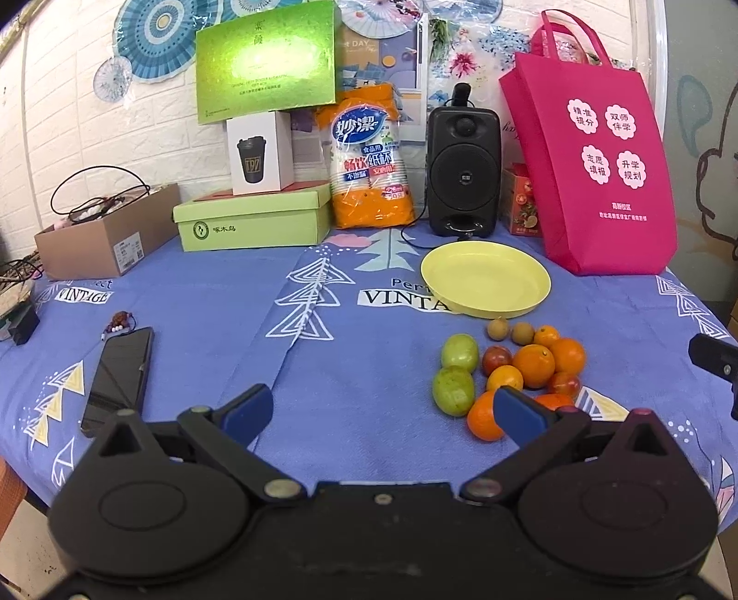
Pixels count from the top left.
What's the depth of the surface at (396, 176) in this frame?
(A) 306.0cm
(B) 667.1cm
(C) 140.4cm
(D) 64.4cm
(D)
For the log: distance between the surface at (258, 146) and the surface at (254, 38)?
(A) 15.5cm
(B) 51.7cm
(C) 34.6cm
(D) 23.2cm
(D)
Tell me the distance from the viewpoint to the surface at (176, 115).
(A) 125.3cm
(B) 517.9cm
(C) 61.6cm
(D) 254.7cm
(C)
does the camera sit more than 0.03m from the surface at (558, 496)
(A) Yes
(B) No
(A)
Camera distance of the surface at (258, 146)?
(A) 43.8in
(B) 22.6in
(B)
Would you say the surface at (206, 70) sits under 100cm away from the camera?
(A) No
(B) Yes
(B)
